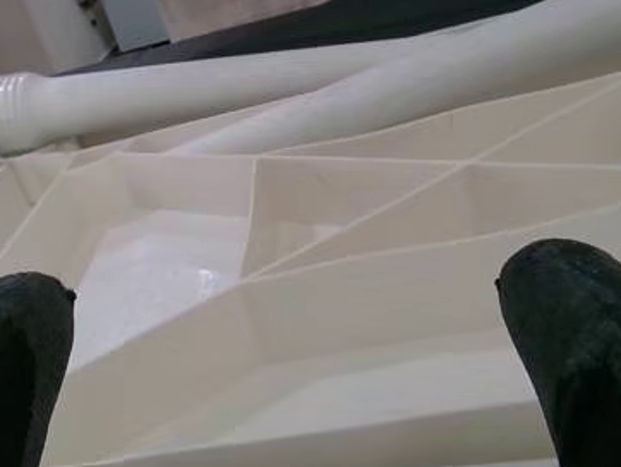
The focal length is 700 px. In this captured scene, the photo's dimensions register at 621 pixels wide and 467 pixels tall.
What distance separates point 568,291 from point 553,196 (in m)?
0.143

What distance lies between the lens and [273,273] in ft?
0.650

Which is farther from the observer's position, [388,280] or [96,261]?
[96,261]

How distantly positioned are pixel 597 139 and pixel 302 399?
0.504 ft

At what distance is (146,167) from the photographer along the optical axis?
0.332 meters

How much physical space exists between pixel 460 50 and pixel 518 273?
0.761 ft

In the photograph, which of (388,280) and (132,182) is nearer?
(388,280)

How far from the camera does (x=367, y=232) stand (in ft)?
0.726

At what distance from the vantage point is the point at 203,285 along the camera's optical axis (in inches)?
10.86

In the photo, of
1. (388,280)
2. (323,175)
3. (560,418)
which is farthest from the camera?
(323,175)

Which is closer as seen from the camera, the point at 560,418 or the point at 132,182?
the point at 560,418

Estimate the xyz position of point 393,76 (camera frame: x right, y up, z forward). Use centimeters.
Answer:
(3.7, 7.2, 31.7)

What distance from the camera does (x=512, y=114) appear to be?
0.283 m

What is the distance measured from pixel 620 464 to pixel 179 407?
14.4 centimetres

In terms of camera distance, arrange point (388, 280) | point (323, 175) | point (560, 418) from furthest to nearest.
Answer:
point (323, 175)
point (388, 280)
point (560, 418)

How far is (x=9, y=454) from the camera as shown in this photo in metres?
0.076

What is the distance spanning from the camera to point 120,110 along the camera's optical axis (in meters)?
0.367

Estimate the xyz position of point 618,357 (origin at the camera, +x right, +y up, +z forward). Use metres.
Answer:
(0.032, -0.013, 0.078)

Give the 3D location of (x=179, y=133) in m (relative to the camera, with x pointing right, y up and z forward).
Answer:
(-0.068, 0.052, 0.350)

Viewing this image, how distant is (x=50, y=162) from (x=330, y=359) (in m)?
0.230

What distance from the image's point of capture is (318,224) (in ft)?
0.942

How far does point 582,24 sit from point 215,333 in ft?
0.698

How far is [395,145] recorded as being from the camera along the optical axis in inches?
11.28
